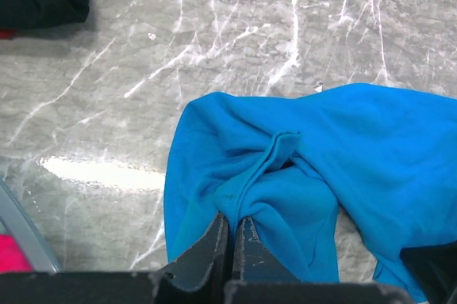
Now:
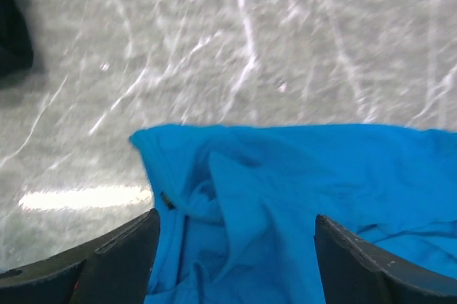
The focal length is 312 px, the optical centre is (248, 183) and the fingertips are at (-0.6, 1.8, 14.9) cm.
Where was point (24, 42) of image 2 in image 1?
out of view
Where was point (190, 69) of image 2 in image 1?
[232, 53]
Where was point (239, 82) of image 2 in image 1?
[277, 75]
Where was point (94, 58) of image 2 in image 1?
[144, 26]
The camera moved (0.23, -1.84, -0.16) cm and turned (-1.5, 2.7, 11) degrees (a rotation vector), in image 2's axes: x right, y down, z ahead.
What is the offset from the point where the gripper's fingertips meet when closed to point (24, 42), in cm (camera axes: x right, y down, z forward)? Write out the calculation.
Same point in image 1: out of view, so can't triangulate
Depth by eye: about 25.5 cm
Right of the camera: about -18.6 cm
Down from the camera: about -11.7 cm
Offset = (right, down, depth) - fingertips = (-18.6, -11.7, 25.5) - (-0.6, 1.8, 14.9) = (-18.0, -13.5, 10.6) cm
Is that point where the fingertips would close? no
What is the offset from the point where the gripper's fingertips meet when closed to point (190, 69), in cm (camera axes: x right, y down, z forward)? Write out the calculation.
Same point in image 1: (232, 53)
Lens distortion: small
With the camera's turn undone = (232, 53) rotated by (1.5, -2.7, -11) degrees = (191, 50)
Parallax in y = 50 - 69 = -19 px
Pixels from centre = 50 - 183 = -133 px
Depth = (focal length * move down - pixels from centre * move ahead) / parallax = (312 * (-1.84) - (-133) * (-0.16)) / (-19) = (-574.08 - 21.28) / (-19) = -595.36 / (-19) = 31.3 cm
Right of the camera: about -5.9 cm
Down from the camera: about -11.6 cm
Offset = (right, down, depth) - fingertips = (-5.9, -11.6, 31.3) - (-0.6, 1.8, 14.9) = (-5.3, -13.4, 16.4) cm
Is that point where the fingertips would close? no
